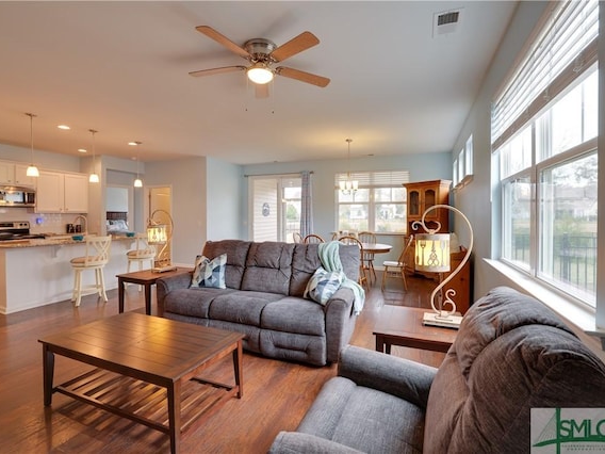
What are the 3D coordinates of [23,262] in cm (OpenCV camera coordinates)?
(-385, 49, 422)

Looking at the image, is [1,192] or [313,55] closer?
[313,55]

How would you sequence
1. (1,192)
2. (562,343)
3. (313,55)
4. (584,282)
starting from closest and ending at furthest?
1. (562,343)
2. (584,282)
3. (313,55)
4. (1,192)

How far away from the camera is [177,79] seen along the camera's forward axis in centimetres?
321

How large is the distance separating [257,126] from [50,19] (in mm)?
2857

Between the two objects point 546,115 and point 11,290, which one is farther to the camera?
point 11,290

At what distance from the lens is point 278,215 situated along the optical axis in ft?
27.8

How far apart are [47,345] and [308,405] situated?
179cm

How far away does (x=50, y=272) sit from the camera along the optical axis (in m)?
4.50

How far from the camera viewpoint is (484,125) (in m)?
3.26

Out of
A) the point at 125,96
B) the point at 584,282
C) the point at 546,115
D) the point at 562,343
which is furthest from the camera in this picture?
the point at 125,96

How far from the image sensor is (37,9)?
213 cm

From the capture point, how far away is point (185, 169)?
24.6 feet

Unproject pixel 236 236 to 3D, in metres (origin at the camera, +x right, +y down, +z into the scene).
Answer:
(-1.80, 0.25, 8.46)

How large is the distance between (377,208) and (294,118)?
371 centimetres

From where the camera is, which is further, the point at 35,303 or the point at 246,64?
the point at 35,303

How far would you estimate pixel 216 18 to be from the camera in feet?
7.40

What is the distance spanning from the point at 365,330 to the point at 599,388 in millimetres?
2987

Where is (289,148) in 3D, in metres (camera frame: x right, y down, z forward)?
(-0.28, -1.65, 6.49)

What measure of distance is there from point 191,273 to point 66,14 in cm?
256

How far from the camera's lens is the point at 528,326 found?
82 centimetres

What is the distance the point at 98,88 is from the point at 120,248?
2.95 m

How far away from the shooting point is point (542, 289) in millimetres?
1871
